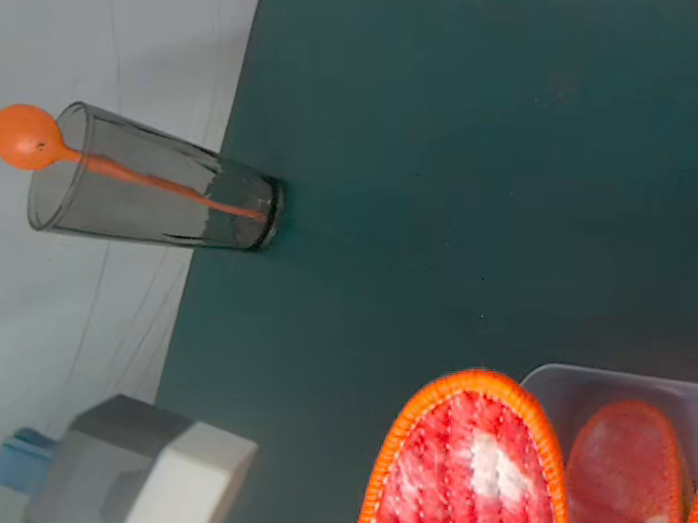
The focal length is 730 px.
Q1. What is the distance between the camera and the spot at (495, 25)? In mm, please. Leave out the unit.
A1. 472

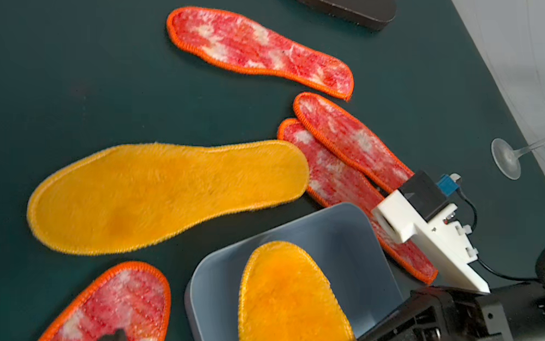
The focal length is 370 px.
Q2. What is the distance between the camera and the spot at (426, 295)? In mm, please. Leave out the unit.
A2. 254

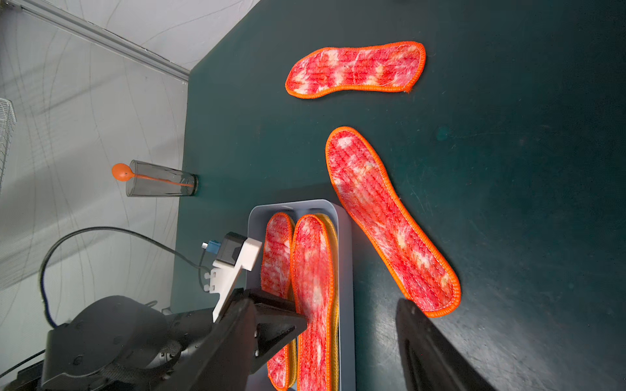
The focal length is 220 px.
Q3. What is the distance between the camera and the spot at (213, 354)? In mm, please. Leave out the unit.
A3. 70

